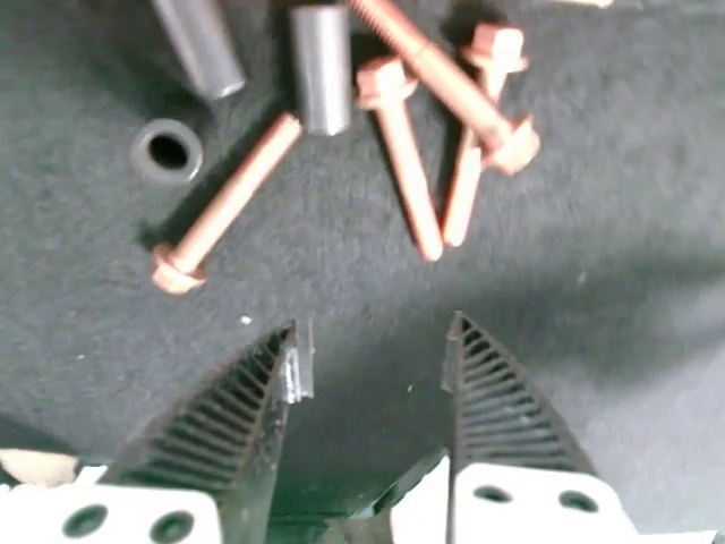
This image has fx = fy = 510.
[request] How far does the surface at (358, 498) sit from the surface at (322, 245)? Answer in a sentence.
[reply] A straight line from the surface at (322, 245) to the surface at (358, 498) would be 0.133 metres long.
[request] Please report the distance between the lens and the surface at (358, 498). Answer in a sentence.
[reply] The surface at (358, 498) has a depth from the camera of 0.245 metres.
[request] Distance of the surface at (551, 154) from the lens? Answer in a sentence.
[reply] The surface at (551, 154) is at a depth of 0.170 metres.
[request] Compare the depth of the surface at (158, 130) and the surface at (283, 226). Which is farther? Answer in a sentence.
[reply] Between the surface at (158, 130) and the surface at (283, 226), the greater distance from the camera belongs to the surface at (283, 226).
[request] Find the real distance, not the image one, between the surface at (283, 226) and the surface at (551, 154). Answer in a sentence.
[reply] As the crow flies, the surface at (283, 226) to the surface at (551, 154) is 0.093 metres.
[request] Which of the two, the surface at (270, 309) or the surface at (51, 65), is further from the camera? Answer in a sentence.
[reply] Between the surface at (270, 309) and the surface at (51, 65), the one lying at greater depth is the surface at (270, 309).
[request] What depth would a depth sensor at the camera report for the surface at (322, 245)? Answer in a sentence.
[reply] The scene depth at the surface at (322, 245) is 0.184 metres.
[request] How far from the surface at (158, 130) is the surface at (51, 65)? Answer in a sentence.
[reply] A straight line from the surface at (51, 65) to the surface at (158, 130) would be 0.046 metres long.
